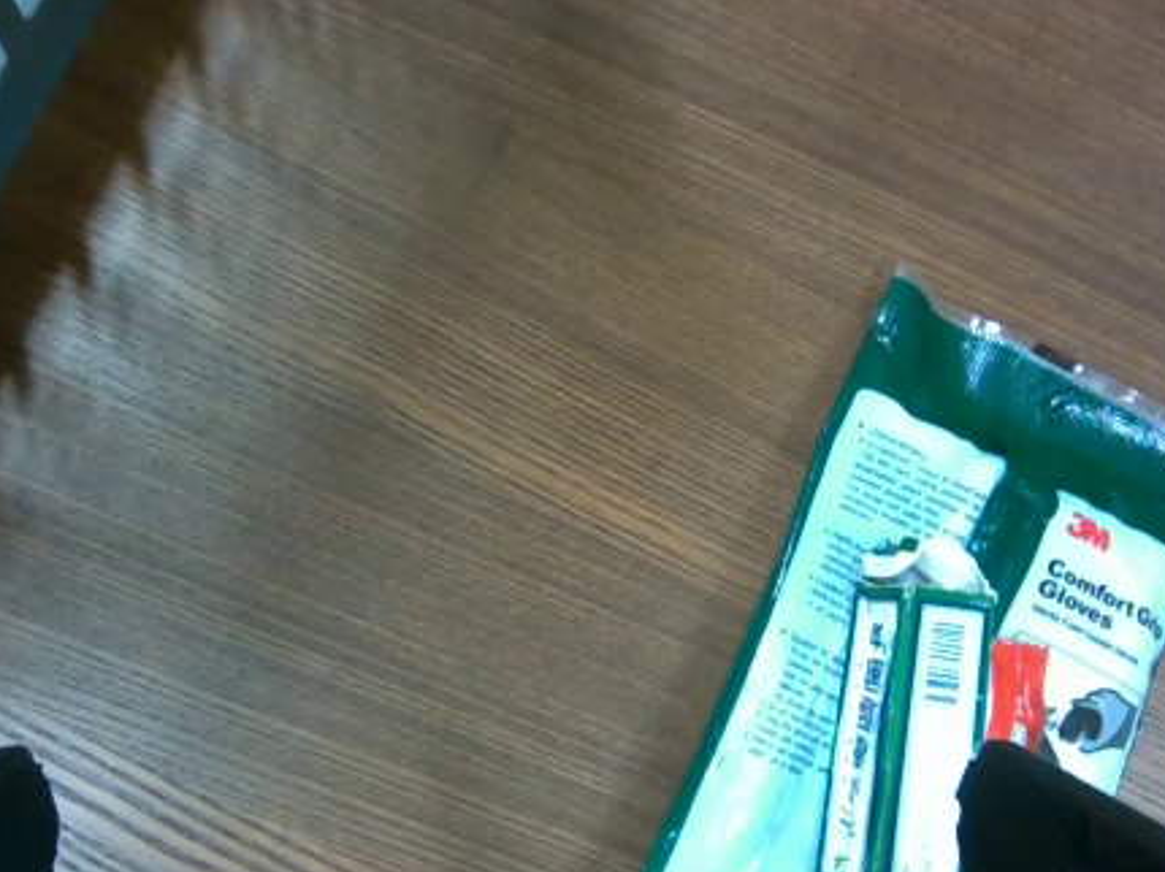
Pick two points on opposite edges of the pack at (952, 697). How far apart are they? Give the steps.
Physical size: about 12.4 cm
Edge pixels: (753, 616), (1122, 766)
Apparent size = sqrt((1122 - 753)^2 + (766 - 616)^2) = 398 px
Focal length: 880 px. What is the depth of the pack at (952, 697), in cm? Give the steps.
Depth = focal length * physical size / apparent size = 880 * 12.4 / 398 = 27.4 cm
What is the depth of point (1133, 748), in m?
0.284
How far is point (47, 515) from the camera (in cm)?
25.6
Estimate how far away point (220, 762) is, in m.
0.256
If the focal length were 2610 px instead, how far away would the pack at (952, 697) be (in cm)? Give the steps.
Depth = focal length * physical size / apparent size = 2610 * 12.4 / 398 = 81.3 cm
